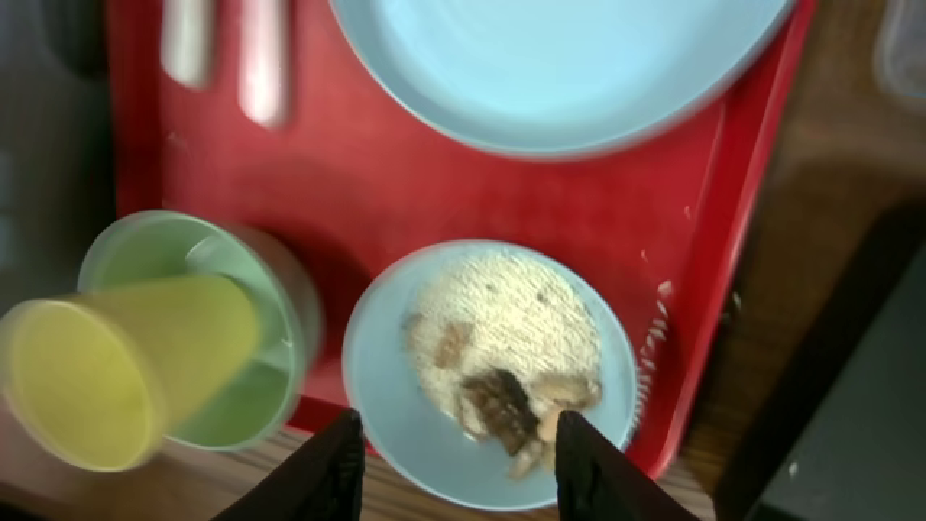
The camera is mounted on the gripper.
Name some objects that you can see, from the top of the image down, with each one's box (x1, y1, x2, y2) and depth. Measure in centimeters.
1. red tray: [107, 0, 816, 478], 23.2 cm
2. light blue plate: [331, 0, 793, 158], 20.1 cm
3. white utensil handle: [239, 0, 289, 127], 22.4 cm
4. white utensil handle: [161, 0, 216, 88], 22.9 cm
5. green cup: [78, 211, 324, 450], 24.3 cm
6. light blue bowl: [343, 240, 637, 511], 22.1 cm
7. yellow cup: [0, 275, 260, 470], 21.1 cm

